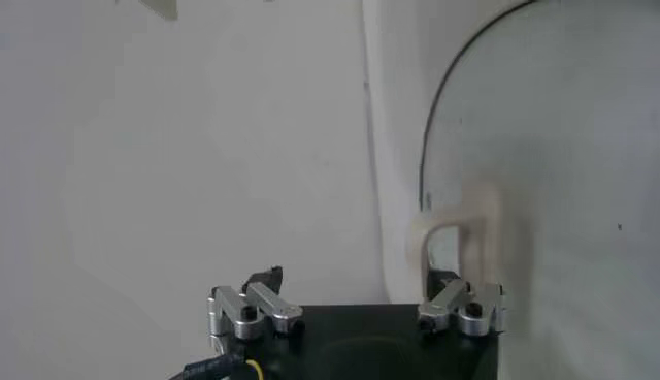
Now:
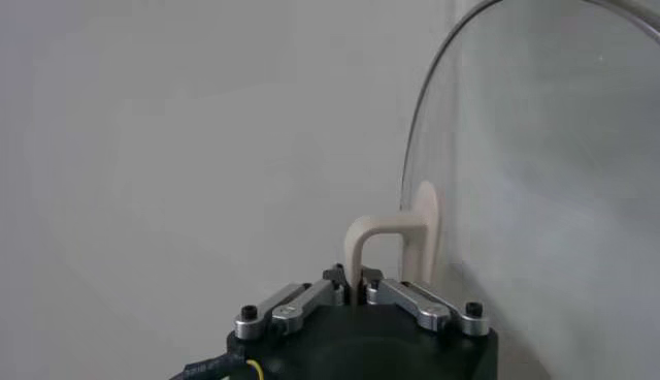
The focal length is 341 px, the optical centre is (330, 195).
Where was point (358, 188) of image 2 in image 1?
[287, 225]
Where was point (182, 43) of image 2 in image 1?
[80, 81]
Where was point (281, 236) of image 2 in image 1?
[207, 282]
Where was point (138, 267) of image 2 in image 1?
[43, 328]
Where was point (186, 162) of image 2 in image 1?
[93, 208]
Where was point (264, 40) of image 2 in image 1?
[173, 76]
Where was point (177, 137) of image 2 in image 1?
[82, 182]
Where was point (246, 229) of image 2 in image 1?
[168, 276]
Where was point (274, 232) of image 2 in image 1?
[200, 278]
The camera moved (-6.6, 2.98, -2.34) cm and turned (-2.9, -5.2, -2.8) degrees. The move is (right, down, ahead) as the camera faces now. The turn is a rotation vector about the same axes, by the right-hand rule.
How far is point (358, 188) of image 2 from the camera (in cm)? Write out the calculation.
In image 1: (287, 225)
Lens distortion: small
Corrected for the turn = (287, 225) rotated by (2.9, 5.2, 2.8) degrees = (317, 206)
Parallax in x = 317 − 358 = -41 px
Pixels from centre = 317 − 330 = -13 px
Depth = (focal length × move right − pixels from centre × move ahead) / parallax = (341 × (-6.6) − (-13) × (-2.34)) / (-41) = (-2250.6 − 30.42) / (-41) = -2281.02 / (-41) = 55.6 cm
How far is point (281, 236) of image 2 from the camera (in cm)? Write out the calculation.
In image 1: (207, 282)
Lens distortion: small
Corrected for the turn = (207, 282) rotated by (2.9, 5.2, 2.8) degrees = (239, 257)
Parallax in x = 239 − 281 = -42 px
Pixels from centre = 239 − 330 = -91 px
Depth = (focal length × move right − pixels from centre × move ahead) / parallax = (341 × (-6.6) − (-91) × (-2.34)) / (-42) = (-2250.6 − 212.94) / (-42) = -2463.54 / (-42) = 58.7 cm
